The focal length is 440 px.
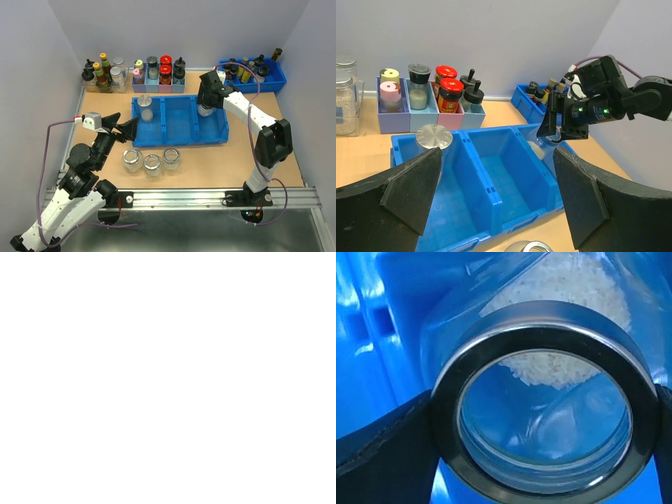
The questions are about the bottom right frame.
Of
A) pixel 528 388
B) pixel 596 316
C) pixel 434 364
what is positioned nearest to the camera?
pixel 596 316

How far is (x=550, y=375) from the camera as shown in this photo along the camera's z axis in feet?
0.550

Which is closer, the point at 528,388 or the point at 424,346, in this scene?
the point at 528,388

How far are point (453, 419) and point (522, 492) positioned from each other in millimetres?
32

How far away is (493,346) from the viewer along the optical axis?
125 mm

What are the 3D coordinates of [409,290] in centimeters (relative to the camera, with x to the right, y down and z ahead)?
(-4.0, -3.8, 19.4)

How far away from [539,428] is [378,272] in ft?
0.285

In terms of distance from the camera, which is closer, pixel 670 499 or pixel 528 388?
pixel 670 499

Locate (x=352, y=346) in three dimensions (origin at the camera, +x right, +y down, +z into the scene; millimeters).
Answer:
(-60, -13, 184)

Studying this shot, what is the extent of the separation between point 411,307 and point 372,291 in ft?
0.064

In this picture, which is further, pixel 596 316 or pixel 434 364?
pixel 434 364

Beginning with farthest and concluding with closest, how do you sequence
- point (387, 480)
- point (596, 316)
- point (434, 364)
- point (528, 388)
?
1. point (434, 364)
2. point (528, 388)
3. point (596, 316)
4. point (387, 480)

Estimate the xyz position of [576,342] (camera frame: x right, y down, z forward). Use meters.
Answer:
(0.020, -0.010, 0.121)

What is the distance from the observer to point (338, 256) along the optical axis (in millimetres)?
176

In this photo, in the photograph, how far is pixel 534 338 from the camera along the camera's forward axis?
0.123m

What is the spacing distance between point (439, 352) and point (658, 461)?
3.91 inches

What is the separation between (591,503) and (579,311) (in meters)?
0.060

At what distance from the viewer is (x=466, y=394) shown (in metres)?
0.133

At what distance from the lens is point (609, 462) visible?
136 millimetres

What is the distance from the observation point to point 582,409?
159mm

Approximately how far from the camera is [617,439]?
137 millimetres

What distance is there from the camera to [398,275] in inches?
7.40
